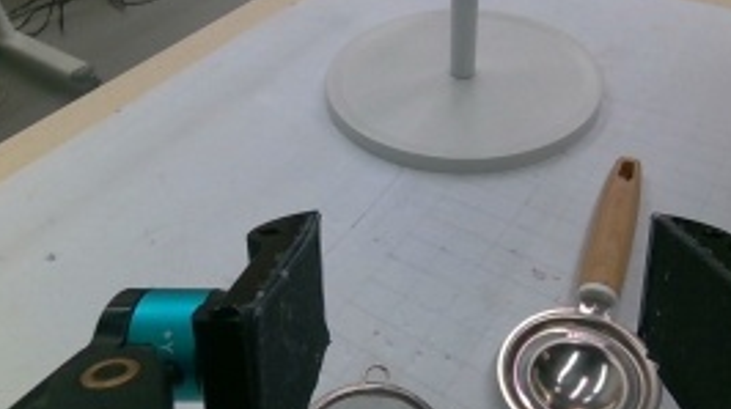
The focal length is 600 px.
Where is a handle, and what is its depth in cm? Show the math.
Position in the image: (616, 207)
Endpoints: (591, 227), (634, 238)
Size in pixels = √((634 - 591)² + (238 - 227)²) = 44 px
Actual size ≈ 2.4 cm
Depth = focal length × actual size / size in pixels = 600 × 2.4 / 44 = 32.7 cm
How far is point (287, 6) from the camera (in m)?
0.57
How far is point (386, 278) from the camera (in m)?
0.33
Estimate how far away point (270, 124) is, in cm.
43.4
